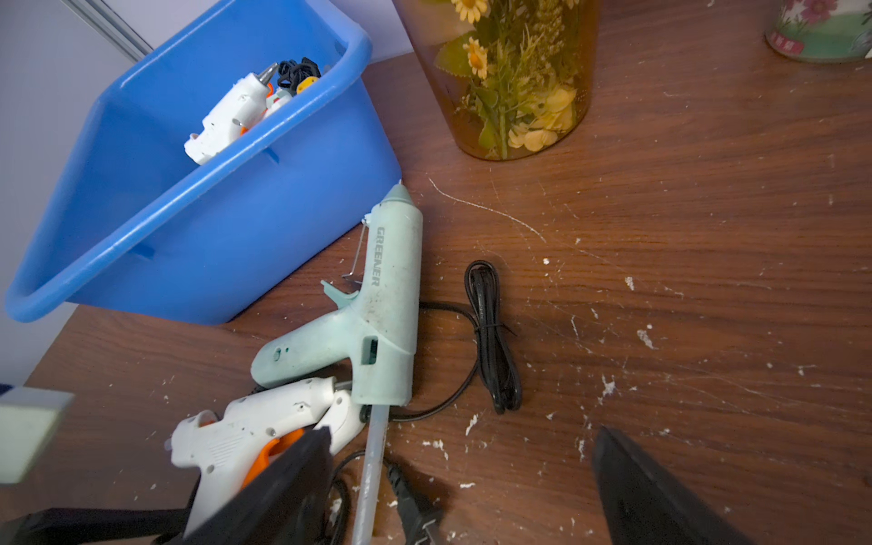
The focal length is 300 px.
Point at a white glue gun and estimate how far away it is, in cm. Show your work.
Location: (237, 112)
Edge pixels: (193, 159), (275, 72)
Apparent size = √((275 − 193)² + (159 − 72)²) = 120 px
Actual size ≈ 12.4 cm
Depth = focal length × actual size / apparent size = 300 × 12.4 / 120 = 31.0 cm
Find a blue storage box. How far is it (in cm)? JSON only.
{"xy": [161, 237], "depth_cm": 22.2}
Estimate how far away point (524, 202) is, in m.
0.271
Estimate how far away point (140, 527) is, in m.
0.181
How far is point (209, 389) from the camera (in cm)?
29.6
